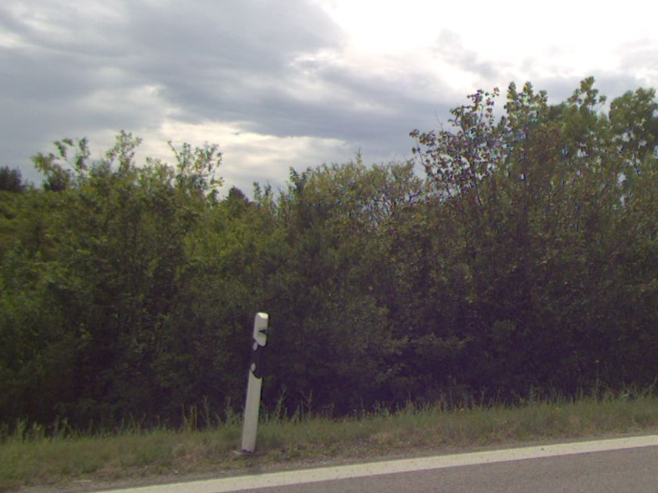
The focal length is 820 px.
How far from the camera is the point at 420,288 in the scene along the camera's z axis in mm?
13313

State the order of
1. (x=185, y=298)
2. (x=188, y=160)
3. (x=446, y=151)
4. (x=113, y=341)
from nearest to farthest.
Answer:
(x=185, y=298) < (x=113, y=341) < (x=446, y=151) < (x=188, y=160)

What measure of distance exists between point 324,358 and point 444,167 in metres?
3.72

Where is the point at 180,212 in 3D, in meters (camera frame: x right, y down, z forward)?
(-2.21, -0.48, 12.75)

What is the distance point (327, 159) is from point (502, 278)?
6957 mm

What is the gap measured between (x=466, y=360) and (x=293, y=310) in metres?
3.23

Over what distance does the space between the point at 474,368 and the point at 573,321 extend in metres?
1.77

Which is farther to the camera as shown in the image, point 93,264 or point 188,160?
point 188,160

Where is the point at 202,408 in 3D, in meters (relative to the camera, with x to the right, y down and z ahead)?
(-1.76, 2.20, 11.91)

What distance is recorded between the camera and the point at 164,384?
40.3ft

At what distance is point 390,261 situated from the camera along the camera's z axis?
1373 cm

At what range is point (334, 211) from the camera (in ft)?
49.5

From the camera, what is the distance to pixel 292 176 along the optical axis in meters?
17.0

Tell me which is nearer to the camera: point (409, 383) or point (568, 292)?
point (409, 383)

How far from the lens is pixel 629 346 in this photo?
13.5 m

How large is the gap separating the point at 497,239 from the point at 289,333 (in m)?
3.66

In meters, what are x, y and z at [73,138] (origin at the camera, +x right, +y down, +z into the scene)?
(-4.33, -1.78, 14.75)

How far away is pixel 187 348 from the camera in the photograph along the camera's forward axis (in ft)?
38.9

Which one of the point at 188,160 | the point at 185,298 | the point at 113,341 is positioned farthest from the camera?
the point at 188,160

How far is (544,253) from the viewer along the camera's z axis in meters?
12.6

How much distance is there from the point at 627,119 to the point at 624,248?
906 cm

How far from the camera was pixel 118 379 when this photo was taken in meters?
11.8
